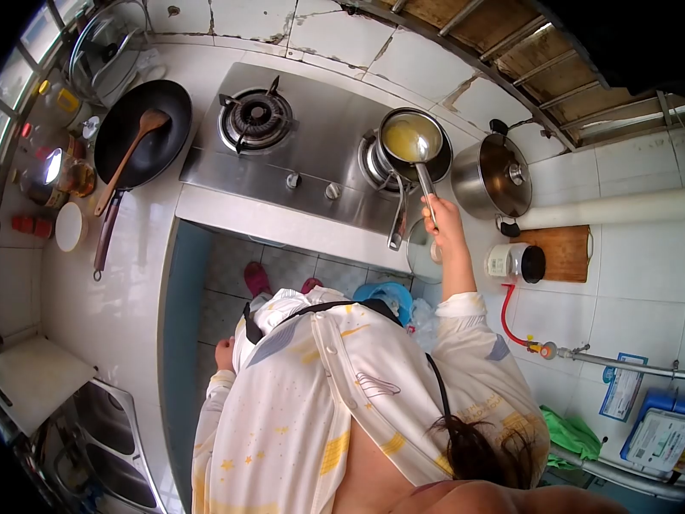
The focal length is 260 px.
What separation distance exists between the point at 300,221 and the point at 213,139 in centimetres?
32.3

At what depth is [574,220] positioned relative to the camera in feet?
1.850

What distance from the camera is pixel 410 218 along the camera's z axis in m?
0.723

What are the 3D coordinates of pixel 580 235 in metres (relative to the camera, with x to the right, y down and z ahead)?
(0.734, -0.067, 0.564)

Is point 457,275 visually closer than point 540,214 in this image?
Yes

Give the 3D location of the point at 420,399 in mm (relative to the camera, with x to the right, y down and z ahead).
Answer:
(79, 150, 240)

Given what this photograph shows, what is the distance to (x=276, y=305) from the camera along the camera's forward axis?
0.508 m

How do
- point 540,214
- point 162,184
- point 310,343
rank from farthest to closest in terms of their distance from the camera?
point 540,214 > point 162,184 > point 310,343

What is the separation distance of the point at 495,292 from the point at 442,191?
1.401 ft

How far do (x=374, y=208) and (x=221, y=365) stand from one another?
62.2cm

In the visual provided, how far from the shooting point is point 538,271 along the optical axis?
0.655 meters

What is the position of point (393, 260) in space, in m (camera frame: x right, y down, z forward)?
(0.141, 0.010, 0.720)

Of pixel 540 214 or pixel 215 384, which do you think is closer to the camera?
pixel 215 384

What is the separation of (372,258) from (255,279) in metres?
0.793

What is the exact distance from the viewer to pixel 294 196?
64.7 cm

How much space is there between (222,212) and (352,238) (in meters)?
0.342

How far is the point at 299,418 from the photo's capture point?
0.725 ft

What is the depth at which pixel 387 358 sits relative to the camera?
0.959 ft

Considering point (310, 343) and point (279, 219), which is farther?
point (279, 219)

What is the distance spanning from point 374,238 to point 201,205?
0.464m

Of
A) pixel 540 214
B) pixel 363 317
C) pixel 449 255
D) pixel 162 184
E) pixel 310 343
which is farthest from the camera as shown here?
pixel 540 214

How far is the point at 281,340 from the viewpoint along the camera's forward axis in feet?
1.105

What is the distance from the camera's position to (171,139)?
0.530 m
